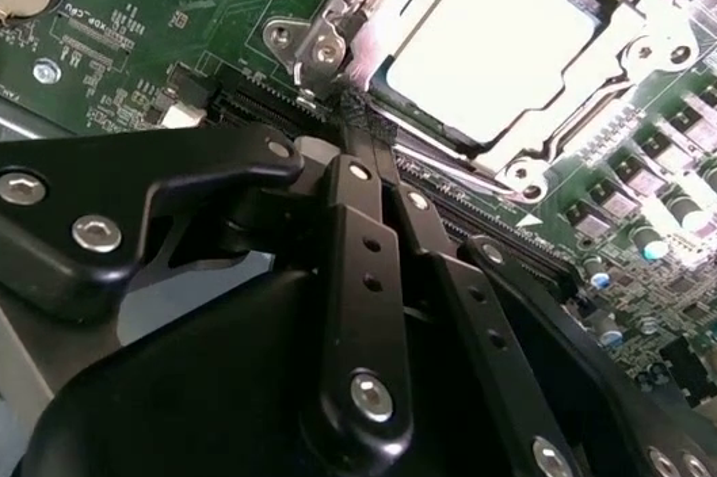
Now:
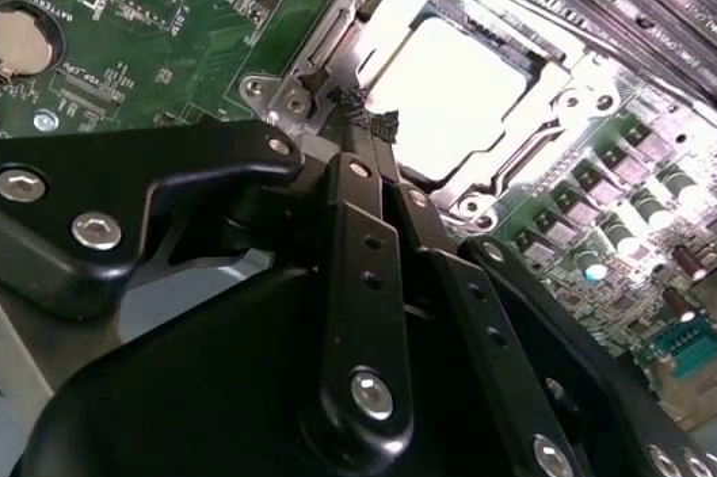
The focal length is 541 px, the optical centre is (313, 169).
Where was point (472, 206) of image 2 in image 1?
[521, 173]
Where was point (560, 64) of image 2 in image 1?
[633, 7]
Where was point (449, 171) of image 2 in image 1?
[498, 132]
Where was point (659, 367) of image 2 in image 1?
[716, 356]
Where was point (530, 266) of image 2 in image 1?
[580, 242]
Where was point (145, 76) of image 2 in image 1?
[157, 20]
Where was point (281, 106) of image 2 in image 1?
[310, 55]
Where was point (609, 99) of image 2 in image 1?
[686, 51]
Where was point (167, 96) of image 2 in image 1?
[182, 44]
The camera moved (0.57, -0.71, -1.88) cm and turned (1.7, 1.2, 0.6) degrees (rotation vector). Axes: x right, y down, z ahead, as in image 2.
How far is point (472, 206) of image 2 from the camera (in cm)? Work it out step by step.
In image 1: (521, 173)
Lens distortion: small
Corrected for the turn = (521, 173) rotated by (-1.7, -1.2, -0.6) degrees = (508, 187)
Disparity in x = 508 - 472 = 36 px
Pixels from centre = 508 - 313 = 195 px
Depth = (focal length × move right - pixels from centre × move ahead) / disparity = (541 × 0.57 - 195 × (-1.88)) / 36 = (308.37 - (-366.6)) / 36 = 674.97 / 36 = 18.7 cm
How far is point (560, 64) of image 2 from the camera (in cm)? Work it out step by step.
In image 1: (633, 7)
Lens distortion: small
Corrected for the turn = (633, 7) rotated by (-1.7, -1.2, -0.6) degrees = (614, 23)
Disparity in x = 614 - 560 = 54 px
Pixels from centre = 614 - 313 = 301 px
Depth = (focal length × move right - pixels from centre × move ahead) / disparity = (541 × 0.57 - 301 × (-1.88)) / 54 = (308.37 - (-565.88)) / 54 = 874.25 / 54 = 16.2 cm
